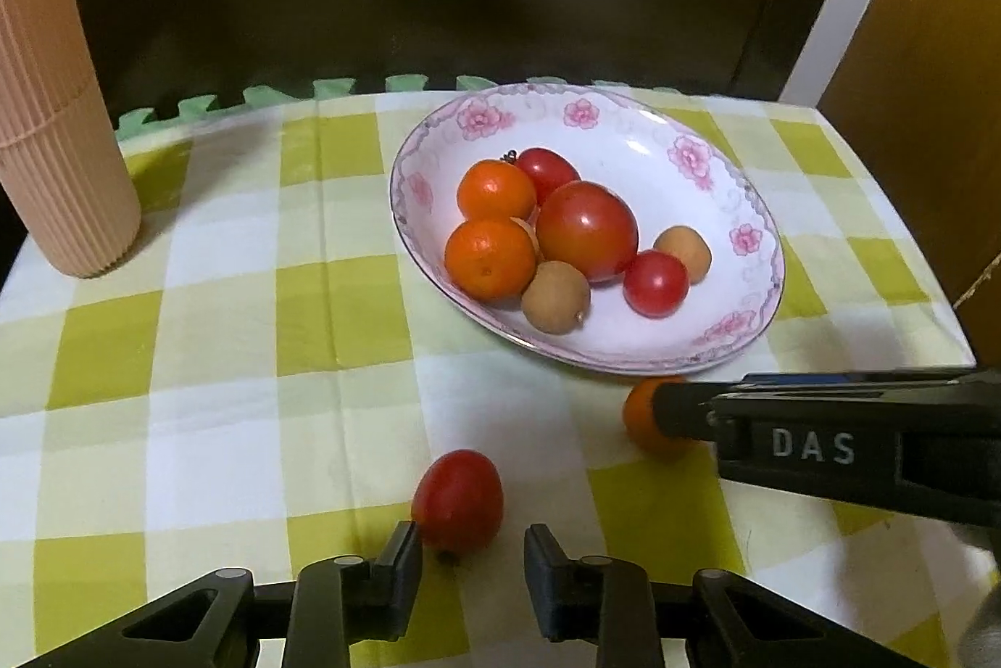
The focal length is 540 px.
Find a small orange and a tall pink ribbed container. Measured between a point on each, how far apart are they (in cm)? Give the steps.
Small orange: pixel (491, 263), depth ≈ 18.7 cm
Tall pink ribbed container: pixel (69, 191), depth ≈ 16.7 cm
Gap in the image plane ≈ 18.3 cm
Depth gap = 18.7 − 16.7 = 2.0 cm
Distance = √(gap in the image plane² + depth gap²) = √(18.3² + 2.0²) = 18.4 cm
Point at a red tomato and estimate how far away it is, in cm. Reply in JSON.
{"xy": [657, 283], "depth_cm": 21.4}
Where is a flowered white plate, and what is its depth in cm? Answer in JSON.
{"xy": [668, 175], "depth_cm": 26.4}
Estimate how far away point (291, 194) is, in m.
0.249
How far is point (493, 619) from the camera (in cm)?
17.6
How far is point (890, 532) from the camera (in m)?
0.201
